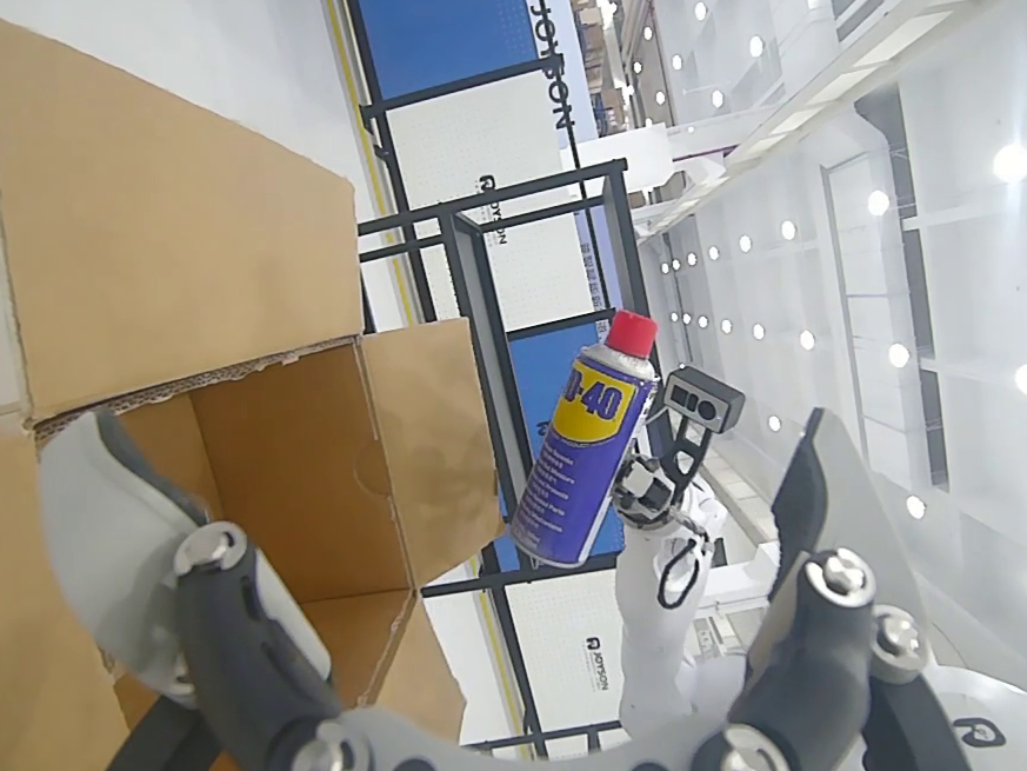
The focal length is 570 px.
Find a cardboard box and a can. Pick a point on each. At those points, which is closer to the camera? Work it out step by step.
Cardboard box: at (177, 263), depth ~ 22.2 cm
Can: at (600, 409), depth ~ 39.8 cm
Depths: 22.2 < 39.8
Answer: cardboard box
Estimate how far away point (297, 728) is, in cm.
6.6
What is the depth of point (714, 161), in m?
5.814
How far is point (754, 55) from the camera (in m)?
5.092
